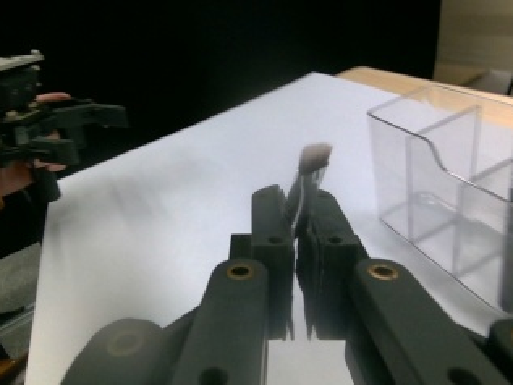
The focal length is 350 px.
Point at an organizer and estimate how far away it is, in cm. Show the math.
Position in the image: (444, 130)
Edges: (458, 278), (502, 102)
Apparent size = √((502 − 458)² + (278 − 102)²) = 181 px
True size ≈ 11.5 cm
Depth = focal length × true size / apparent size = 350 × 11.5 / 181 = 22.2 cm
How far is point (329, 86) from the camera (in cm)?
57.8
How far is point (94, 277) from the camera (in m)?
0.340
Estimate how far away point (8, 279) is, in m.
1.502
